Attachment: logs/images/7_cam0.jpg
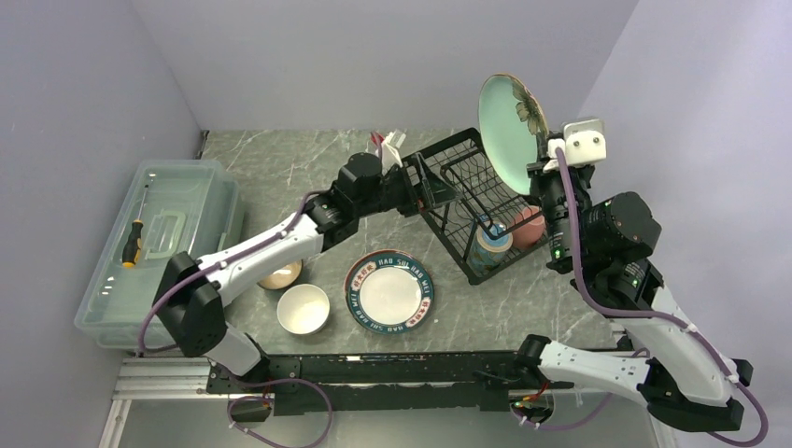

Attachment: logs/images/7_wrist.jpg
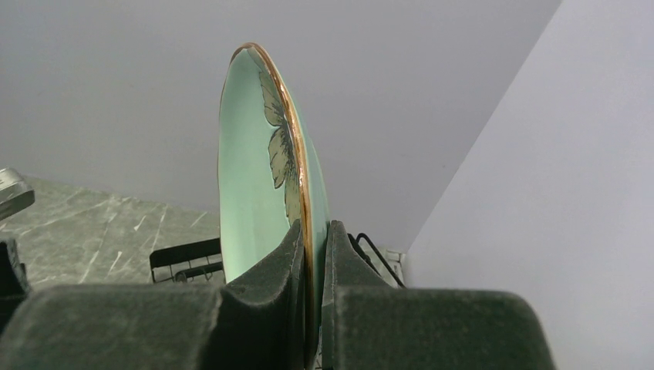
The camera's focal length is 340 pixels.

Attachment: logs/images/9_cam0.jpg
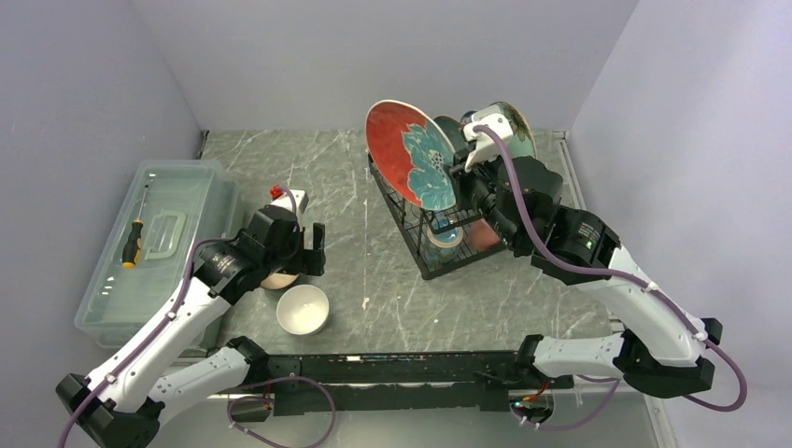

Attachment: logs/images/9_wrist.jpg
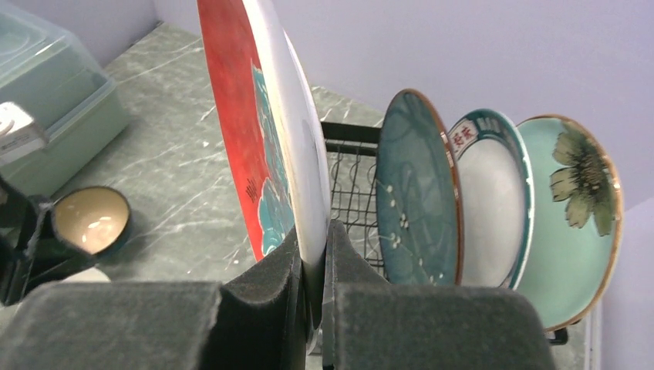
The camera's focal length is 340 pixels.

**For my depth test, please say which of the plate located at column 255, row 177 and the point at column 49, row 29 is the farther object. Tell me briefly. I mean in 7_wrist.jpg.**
The point at column 49, row 29.

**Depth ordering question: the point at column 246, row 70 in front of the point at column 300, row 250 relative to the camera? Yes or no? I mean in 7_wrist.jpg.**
No

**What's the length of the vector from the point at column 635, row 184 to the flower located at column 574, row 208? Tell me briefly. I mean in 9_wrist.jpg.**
approx 20.2 in

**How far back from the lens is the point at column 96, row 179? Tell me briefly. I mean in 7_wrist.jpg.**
The point at column 96, row 179 sits about 30.2 in away.

